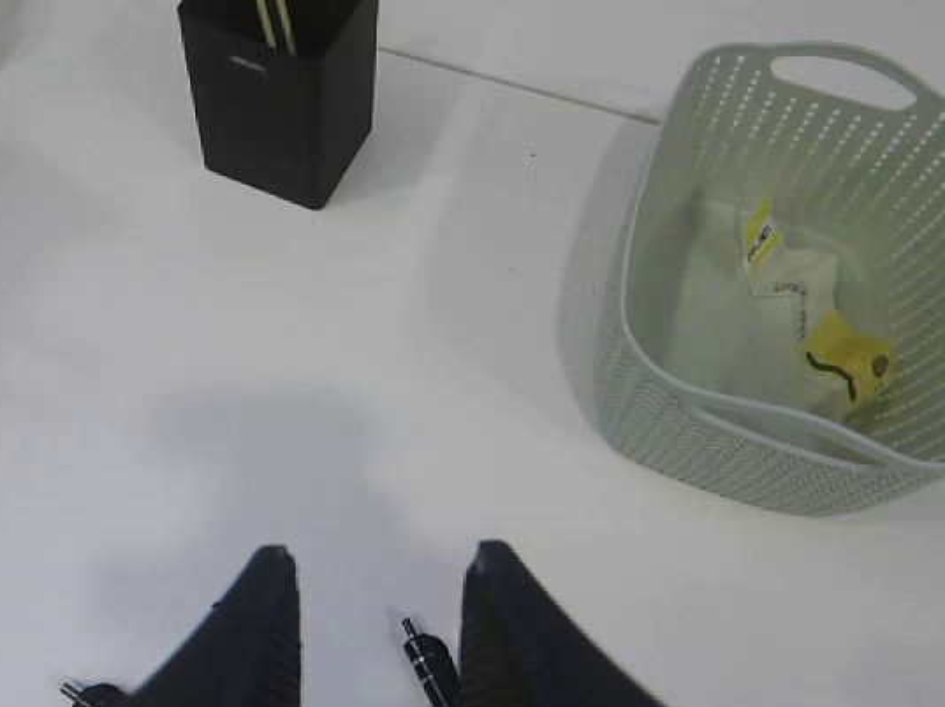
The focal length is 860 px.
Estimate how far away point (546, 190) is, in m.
0.490
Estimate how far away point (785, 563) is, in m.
0.386
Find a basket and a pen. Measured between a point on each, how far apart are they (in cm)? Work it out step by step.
Basket: at (611, 352), depth ~ 36.2 cm
Pen: at (433, 665), depth ~ 34.8 cm
Difference across the image ~ 14.7 cm
Depth difference = 36.2 - 34.8 = 1.4 cm
Straight-line distance = sqrt(difference across the image**2 + depth difference**2) = sqrt(14.7**2 + 1.4**2) = 14.8 cm
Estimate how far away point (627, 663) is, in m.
0.361
